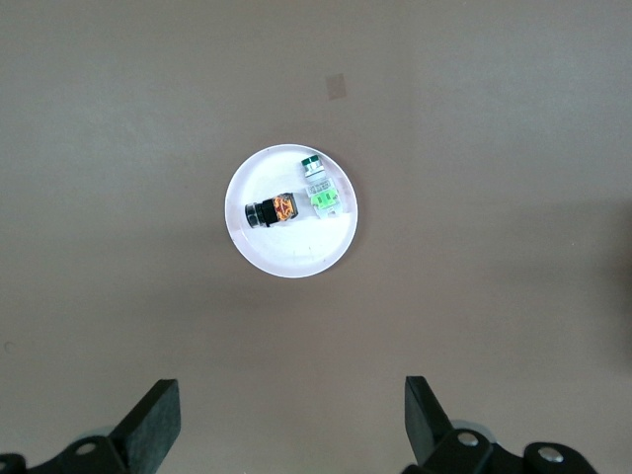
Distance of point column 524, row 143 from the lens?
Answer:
Approximately 48.7 cm
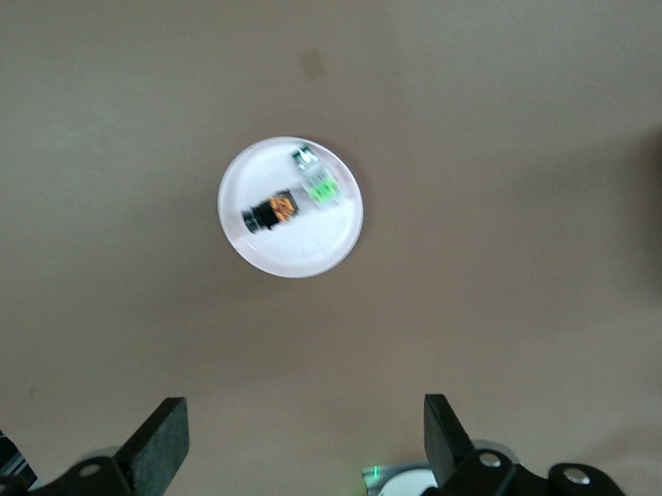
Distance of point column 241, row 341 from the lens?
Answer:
Approximately 60.6 cm
